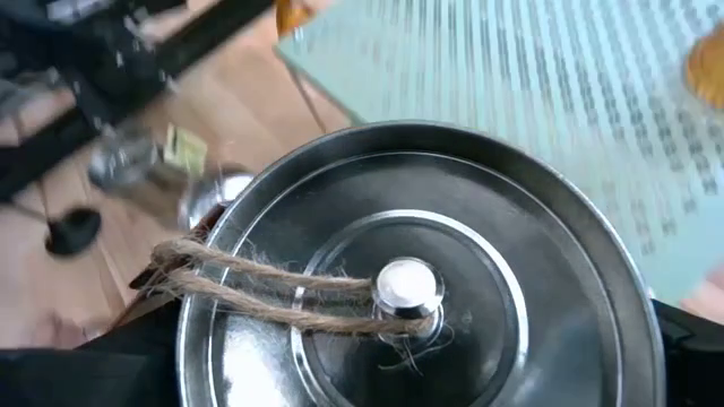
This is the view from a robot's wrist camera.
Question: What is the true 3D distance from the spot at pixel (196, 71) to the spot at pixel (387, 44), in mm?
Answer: 384 mm

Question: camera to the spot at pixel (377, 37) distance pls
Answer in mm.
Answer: 286 mm

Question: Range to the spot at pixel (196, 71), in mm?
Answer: 542 mm

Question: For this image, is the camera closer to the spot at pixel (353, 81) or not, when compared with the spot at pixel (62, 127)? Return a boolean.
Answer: true

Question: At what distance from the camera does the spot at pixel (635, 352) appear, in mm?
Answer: 66 mm

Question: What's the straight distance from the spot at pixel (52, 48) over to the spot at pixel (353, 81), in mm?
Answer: 234 mm

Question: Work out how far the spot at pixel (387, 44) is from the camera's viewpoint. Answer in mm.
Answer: 280 mm

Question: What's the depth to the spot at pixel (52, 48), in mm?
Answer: 279 mm

